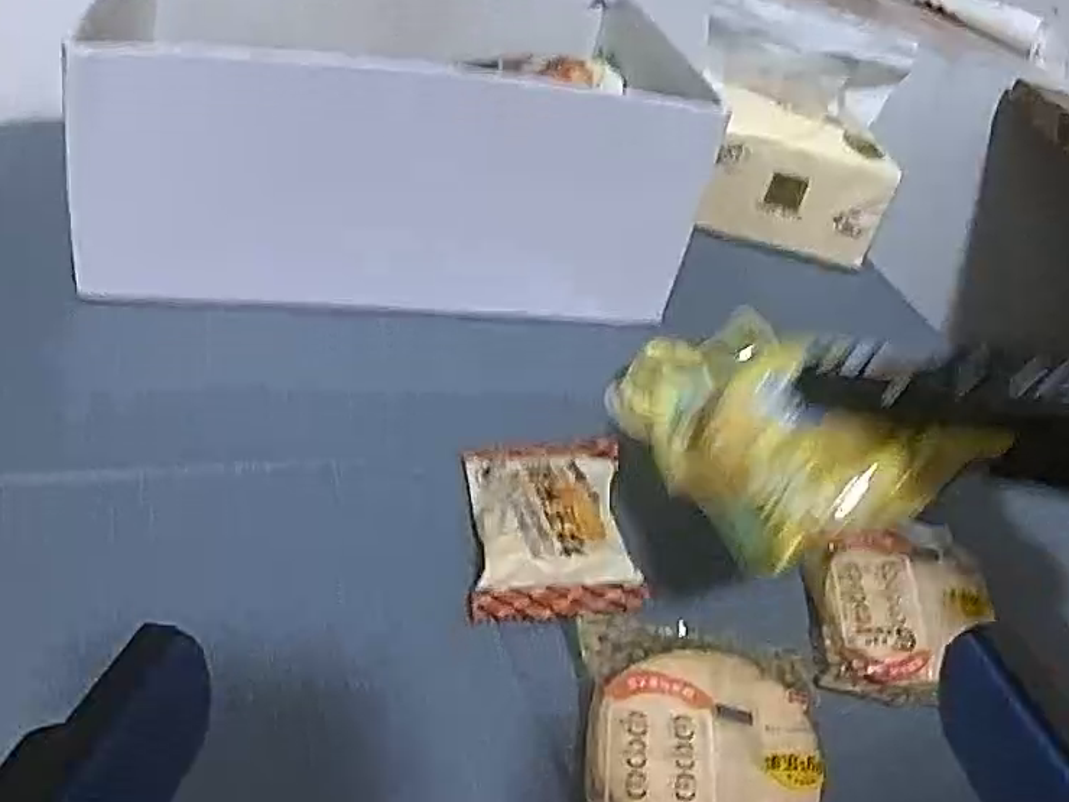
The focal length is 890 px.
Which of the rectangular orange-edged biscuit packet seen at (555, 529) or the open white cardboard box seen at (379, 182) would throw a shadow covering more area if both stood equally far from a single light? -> the open white cardboard box
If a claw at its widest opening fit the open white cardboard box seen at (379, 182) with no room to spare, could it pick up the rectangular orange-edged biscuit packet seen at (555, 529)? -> yes
